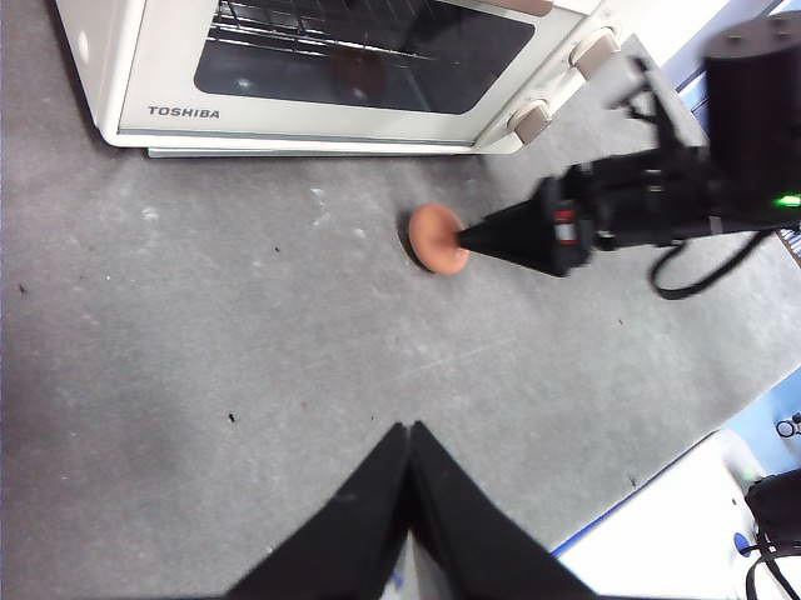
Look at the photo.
(1) Before grasping the egg located at (434, 236), does the gripper need to go left?
(a) No
(b) Yes
Solution: a
(2) what's the forward distance to the oven located at (314, 76) from the fingertips along the approach axis
(a) 27.1cm
(b) 17.2cm
Solution: a
(3) which way to nudge the arm for the oven located at (314, 76), left or right
(a) left
(b) right
Solution: a
(4) How far to go forward till I'm level with the egg located at (434, 236)?
(a) 21.4cm
(b) 32.4cm
Solution: b
